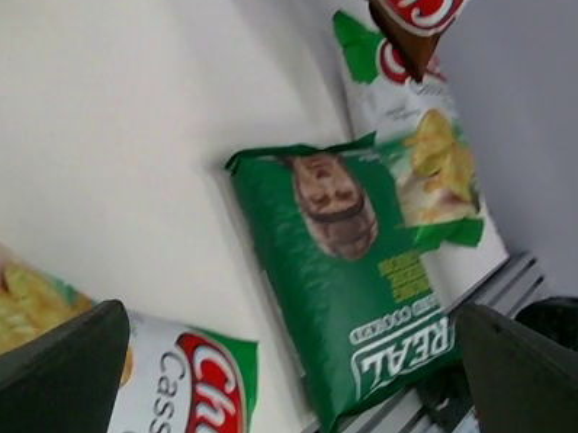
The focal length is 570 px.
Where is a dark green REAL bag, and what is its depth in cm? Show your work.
Pixel: (369, 330)
Edges: (301, 145), (391, 393)
Size in pixels = sqrt((391 - 301)^2 + (393 - 145)^2) = 264 px
Actual size: about 23.1 cm
Depth = focal length * actual size / size in pixels = 570 * 23.1 / 264 = 49.9 cm
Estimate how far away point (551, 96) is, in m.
0.797
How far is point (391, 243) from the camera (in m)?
0.505
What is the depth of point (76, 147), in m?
0.396
